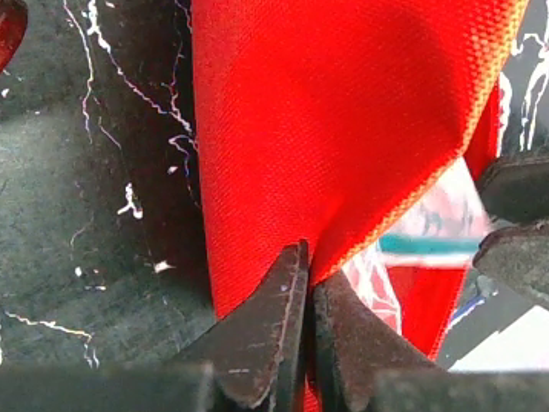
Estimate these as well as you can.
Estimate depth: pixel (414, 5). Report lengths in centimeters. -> about 10.3 cm
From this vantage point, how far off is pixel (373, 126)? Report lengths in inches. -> about 4.7 in
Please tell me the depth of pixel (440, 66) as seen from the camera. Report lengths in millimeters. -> about 101 mm
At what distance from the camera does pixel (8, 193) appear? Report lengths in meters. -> about 0.197 m
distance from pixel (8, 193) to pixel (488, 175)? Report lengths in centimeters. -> about 14.7 cm
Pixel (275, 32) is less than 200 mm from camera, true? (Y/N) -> Y
